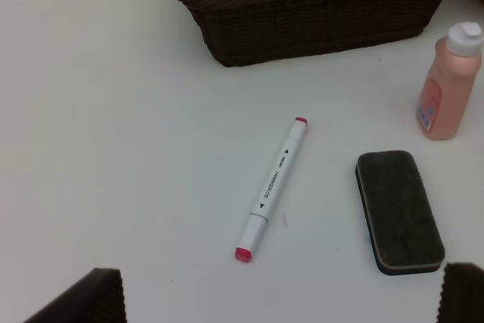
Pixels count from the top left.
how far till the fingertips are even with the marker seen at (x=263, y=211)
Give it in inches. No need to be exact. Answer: 11
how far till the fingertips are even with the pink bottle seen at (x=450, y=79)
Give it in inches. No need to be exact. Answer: 12
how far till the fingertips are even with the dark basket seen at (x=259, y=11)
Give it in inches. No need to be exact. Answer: 16
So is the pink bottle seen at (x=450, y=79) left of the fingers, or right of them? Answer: right
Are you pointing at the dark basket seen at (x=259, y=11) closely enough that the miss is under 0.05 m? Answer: yes
